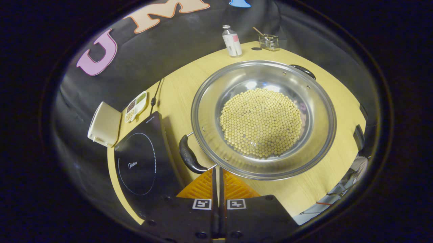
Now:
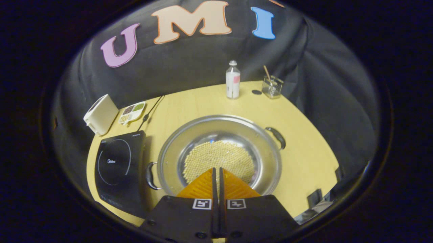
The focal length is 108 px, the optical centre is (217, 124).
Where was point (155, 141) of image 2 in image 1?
[175, 119]
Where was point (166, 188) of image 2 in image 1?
[219, 158]
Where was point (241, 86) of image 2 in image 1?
[241, 46]
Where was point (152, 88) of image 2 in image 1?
[148, 76]
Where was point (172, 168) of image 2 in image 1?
[213, 133]
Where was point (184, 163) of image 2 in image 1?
[221, 126]
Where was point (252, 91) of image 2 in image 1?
[252, 48]
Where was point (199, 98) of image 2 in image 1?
[202, 66]
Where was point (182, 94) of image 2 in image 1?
[183, 69]
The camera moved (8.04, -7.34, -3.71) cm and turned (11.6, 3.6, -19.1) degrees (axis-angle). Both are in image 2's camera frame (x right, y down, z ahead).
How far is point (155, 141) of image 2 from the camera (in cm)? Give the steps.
In image 1: (175, 119)
Lens distortion: too large to triangulate
Estimated depth: about 34.4 cm
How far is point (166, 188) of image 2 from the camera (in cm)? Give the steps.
In image 1: (219, 158)
Lens distortion: too large to triangulate
Estimated depth: about 18.1 cm
